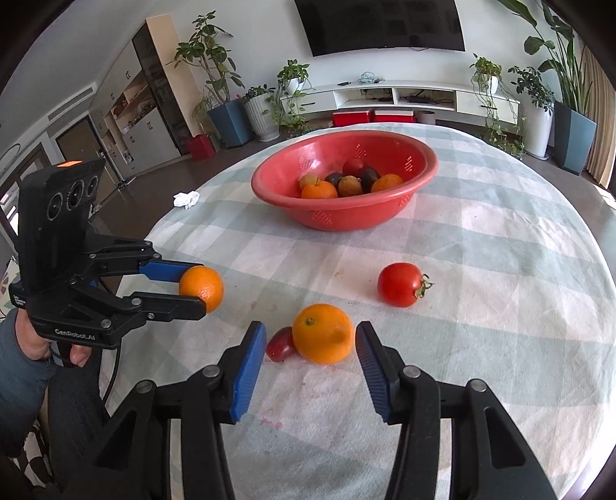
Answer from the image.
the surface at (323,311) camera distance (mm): 137
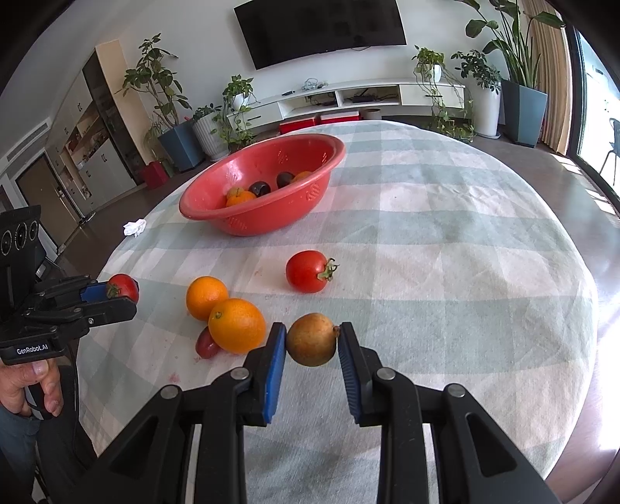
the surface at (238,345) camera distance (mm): 141
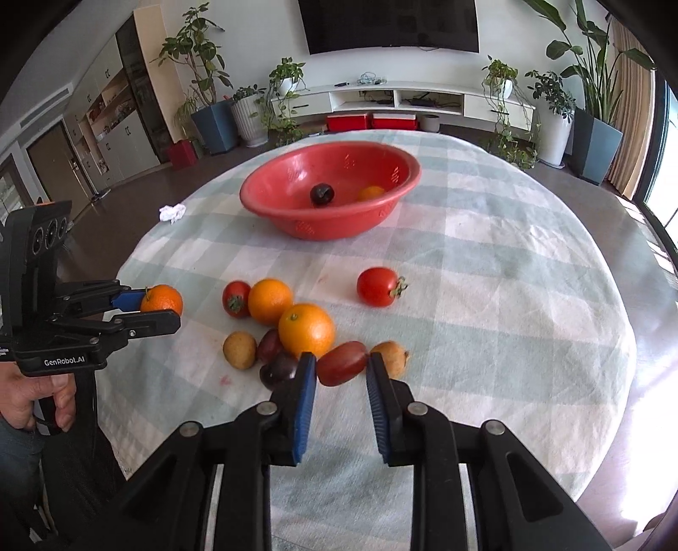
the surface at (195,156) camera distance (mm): 2191
